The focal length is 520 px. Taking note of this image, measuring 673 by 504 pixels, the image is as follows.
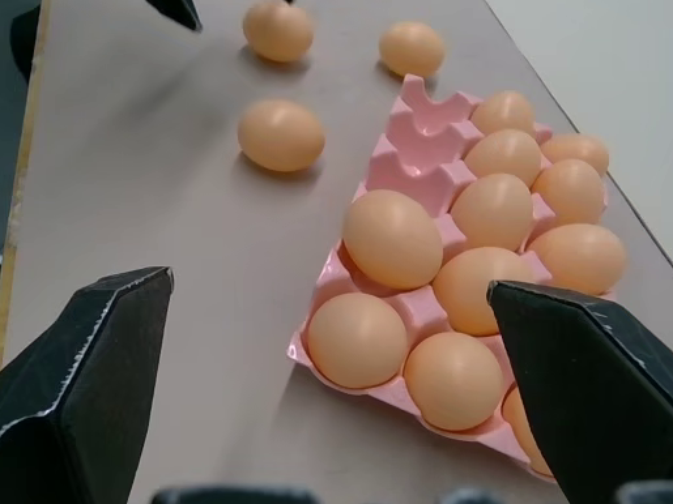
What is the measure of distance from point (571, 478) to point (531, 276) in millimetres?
166

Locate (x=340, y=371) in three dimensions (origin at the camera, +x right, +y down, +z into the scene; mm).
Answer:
(1, 46, 200)

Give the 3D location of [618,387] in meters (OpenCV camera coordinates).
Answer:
(0.037, 0.018, 0.069)

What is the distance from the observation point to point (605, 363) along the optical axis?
0.233 feet

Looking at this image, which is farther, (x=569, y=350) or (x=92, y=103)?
(x=92, y=103)

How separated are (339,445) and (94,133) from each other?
0.212 meters

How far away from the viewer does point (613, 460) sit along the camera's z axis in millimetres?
71

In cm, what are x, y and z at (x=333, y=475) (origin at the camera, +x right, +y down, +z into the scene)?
(-0.1, 8.7, 20.1)

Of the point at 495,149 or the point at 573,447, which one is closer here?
the point at 573,447

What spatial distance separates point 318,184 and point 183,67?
0.127 m

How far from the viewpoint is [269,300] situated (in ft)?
0.804

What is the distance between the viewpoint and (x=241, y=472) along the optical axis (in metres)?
0.192

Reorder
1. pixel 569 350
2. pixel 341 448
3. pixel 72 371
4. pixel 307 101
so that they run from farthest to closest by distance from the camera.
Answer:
1. pixel 307 101
2. pixel 341 448
3. pixel 569 350
4. pixel 72 371

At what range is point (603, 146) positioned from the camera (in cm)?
32.1

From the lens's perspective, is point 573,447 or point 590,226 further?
point 590,226

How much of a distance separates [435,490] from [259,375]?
8.5 centimetres

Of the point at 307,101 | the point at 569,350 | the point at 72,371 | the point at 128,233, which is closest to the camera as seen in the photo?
the point at 72,371

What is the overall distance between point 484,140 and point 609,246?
0.088m

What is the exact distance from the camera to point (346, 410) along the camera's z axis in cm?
22.0

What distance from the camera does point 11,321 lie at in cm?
20.6

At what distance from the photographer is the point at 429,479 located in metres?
0.209

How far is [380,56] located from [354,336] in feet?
0.830

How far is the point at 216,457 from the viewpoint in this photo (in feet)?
0.634
